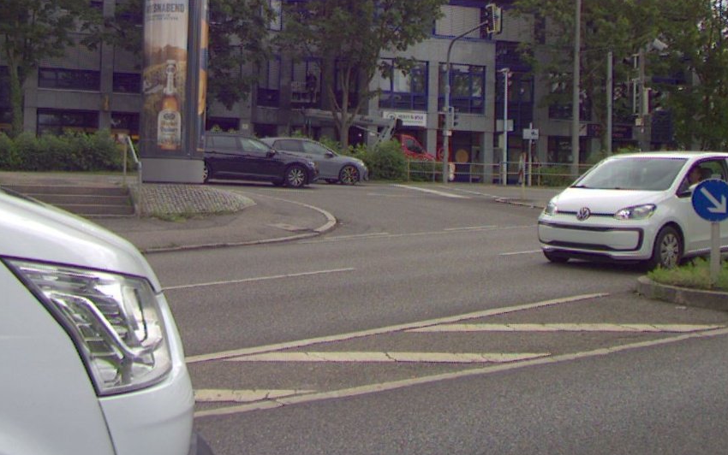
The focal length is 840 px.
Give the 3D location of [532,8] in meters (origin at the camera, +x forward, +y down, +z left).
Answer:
(52.73, -12.79, -9.86)

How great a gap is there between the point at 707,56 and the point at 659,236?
142 feet

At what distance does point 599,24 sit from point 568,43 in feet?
20.8

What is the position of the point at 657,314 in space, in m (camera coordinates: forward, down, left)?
(8.07, 0.68, -2.45)

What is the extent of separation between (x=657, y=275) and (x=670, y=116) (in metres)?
55.9

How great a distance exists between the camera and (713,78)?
51.4 m

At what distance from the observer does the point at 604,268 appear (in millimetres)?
11064

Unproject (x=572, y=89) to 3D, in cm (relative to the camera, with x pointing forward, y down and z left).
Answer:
(4778, -725, -1085)

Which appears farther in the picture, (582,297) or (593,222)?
(593,222)

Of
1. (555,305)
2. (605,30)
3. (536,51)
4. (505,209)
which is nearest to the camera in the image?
(555,305)

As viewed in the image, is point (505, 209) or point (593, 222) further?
point (505, 209)

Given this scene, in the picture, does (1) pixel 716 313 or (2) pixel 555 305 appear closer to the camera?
(2) pixel 555 305

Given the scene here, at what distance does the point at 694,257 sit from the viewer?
9496 mm

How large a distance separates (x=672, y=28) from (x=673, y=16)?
675mm

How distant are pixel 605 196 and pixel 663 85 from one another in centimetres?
4429

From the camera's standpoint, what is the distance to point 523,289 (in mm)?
8894

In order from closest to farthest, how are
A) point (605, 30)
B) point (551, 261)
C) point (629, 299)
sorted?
1. point (629, 299)
2. point (551, 261)
3. point (605, 30)

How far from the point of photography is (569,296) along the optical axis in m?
8.54

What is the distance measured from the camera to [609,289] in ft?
29.8

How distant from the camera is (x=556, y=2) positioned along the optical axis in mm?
48175

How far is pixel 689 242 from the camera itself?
11561 mm

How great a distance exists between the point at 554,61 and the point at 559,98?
2.23 metres

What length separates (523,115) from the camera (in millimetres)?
52843
